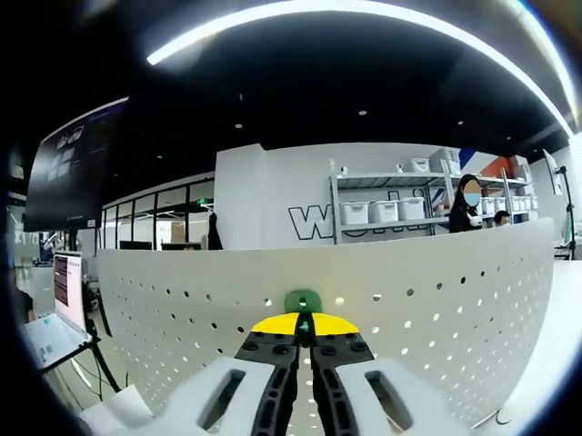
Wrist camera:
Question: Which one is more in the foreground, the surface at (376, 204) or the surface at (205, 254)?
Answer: The surface at (205, 254).

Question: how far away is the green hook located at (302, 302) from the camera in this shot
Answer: 12.1 centimetres.

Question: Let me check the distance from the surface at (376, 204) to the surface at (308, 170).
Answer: 111.1 centimetres.

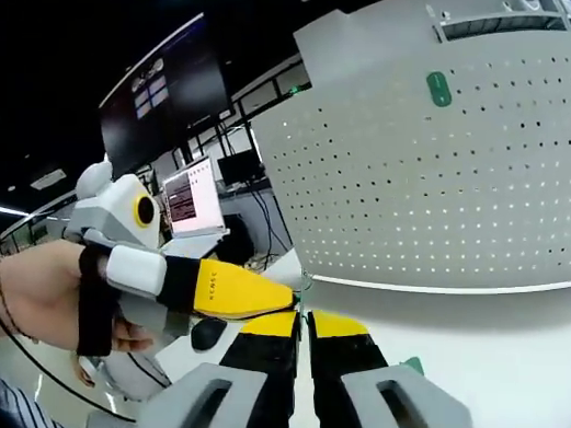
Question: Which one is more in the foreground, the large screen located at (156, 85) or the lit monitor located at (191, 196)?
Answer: The large screen.

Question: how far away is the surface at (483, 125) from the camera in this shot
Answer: 18.5 centimetres.

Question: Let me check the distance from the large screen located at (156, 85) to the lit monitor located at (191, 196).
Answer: 39.1 centimetres.

